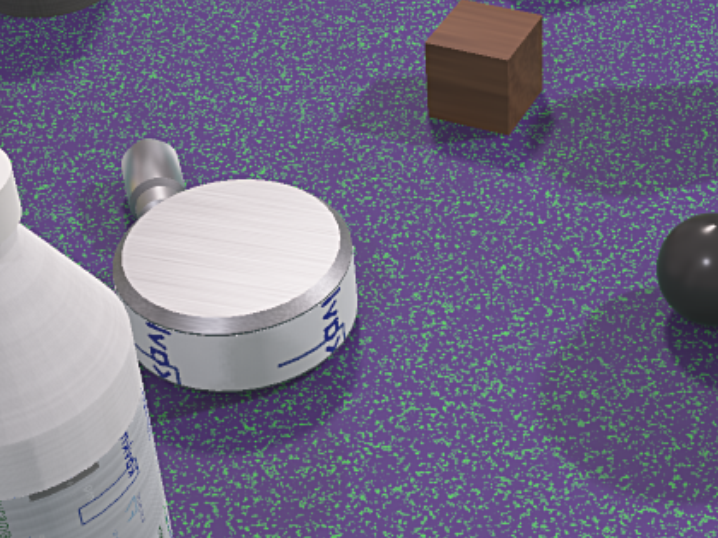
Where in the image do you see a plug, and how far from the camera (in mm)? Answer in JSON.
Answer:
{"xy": [151, 175], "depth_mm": 652}

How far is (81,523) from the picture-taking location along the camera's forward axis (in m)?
0.42

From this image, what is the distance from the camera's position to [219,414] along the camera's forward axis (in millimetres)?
581

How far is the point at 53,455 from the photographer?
40.8 cm

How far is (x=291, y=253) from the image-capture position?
590 millimetres

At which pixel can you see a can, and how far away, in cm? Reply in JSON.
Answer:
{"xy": [236, 286], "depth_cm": 57.8}

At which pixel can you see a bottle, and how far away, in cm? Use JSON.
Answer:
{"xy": [19, 456], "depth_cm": 40.3}

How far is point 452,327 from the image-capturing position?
0.61 m
